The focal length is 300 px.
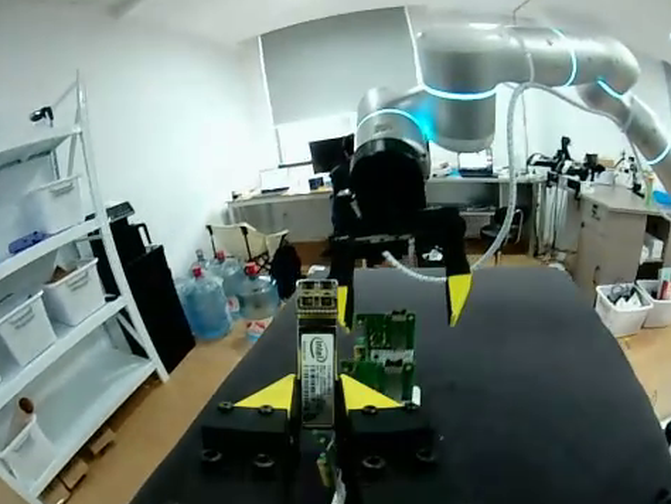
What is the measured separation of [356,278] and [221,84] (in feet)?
9.500

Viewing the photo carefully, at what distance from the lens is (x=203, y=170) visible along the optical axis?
95.73 inches

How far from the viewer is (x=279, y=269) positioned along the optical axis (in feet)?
7.508

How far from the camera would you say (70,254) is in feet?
3.956

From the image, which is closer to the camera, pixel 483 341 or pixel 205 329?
pixel 483 341

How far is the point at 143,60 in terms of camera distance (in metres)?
1.639

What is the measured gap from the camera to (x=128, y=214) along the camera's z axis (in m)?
1.466

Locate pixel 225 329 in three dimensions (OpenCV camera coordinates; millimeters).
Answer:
(-735, 517, 1859)

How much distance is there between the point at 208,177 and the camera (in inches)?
98.71

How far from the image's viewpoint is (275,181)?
112.41 inches

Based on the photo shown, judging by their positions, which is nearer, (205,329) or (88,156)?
(88,156)

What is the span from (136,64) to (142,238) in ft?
4.706

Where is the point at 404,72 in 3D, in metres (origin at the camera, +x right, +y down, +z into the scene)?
(0.713, -1.806, 2.561)

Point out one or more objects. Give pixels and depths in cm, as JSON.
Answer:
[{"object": "module", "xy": [317, 357], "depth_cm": 10.1}]

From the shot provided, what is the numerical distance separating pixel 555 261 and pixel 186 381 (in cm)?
292.9

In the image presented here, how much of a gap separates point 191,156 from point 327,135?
1.433m

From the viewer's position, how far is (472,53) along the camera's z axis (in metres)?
0.251

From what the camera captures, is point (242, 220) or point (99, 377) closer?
point (99, 377)
